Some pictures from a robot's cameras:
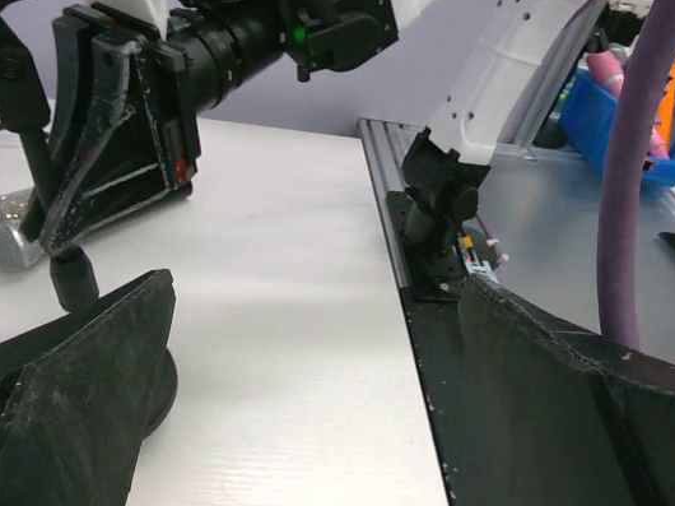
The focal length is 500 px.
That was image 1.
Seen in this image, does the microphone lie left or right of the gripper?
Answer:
Left.
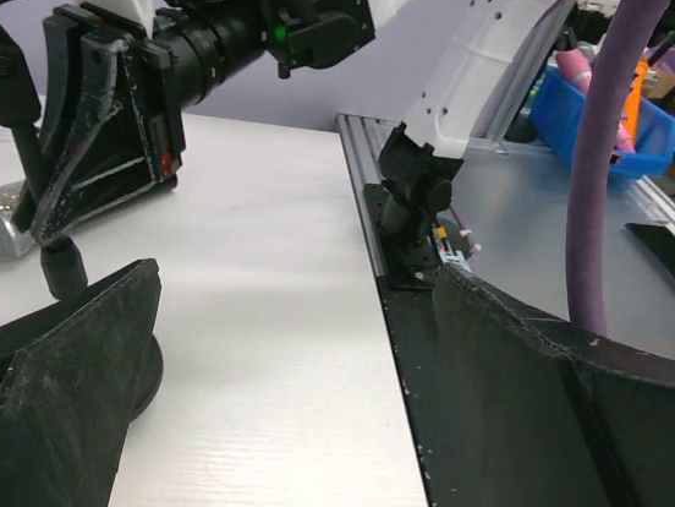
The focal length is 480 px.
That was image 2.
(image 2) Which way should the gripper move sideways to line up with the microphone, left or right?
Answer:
Left.
